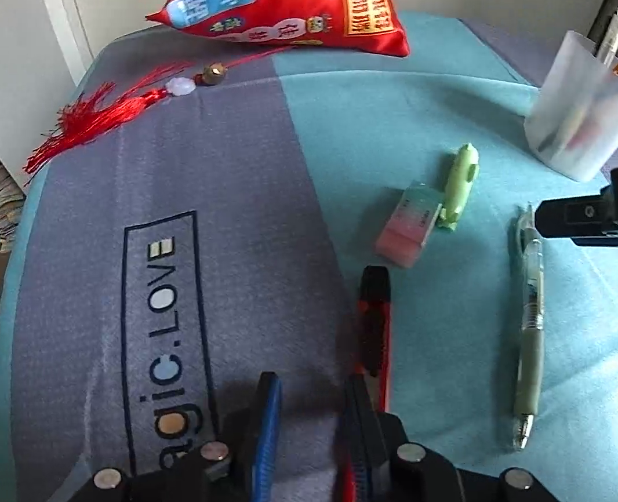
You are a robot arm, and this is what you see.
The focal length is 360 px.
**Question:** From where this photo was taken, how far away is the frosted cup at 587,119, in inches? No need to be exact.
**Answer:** 7

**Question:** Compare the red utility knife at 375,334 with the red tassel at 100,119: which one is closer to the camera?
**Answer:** red utility knife

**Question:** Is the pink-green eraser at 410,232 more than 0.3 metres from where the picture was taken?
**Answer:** No.

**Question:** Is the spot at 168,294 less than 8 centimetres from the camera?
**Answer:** No.

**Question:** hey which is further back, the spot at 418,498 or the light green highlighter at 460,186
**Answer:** light green highlighter at 460,186

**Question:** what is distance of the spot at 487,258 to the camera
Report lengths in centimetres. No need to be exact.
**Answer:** 17

